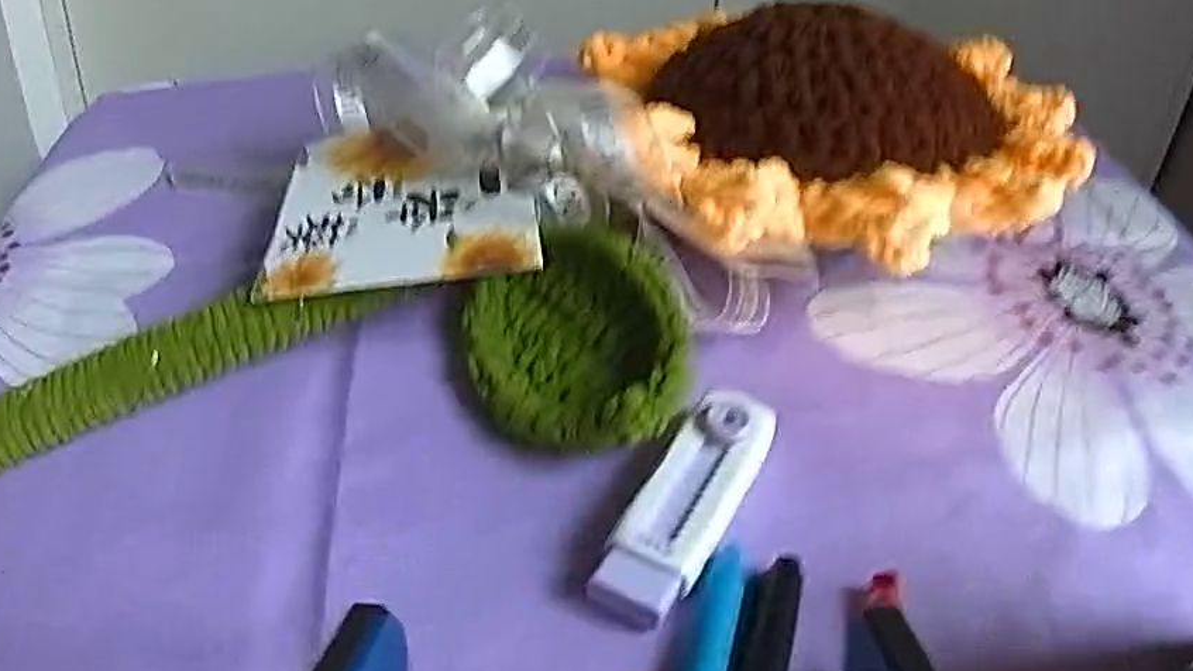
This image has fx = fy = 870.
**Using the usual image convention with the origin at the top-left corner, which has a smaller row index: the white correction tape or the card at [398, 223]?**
The card.

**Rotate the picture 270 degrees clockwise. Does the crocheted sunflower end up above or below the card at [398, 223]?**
Above.

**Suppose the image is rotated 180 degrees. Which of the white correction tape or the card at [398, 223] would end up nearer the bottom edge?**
The card.

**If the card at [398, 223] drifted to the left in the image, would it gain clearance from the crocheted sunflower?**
Yes.

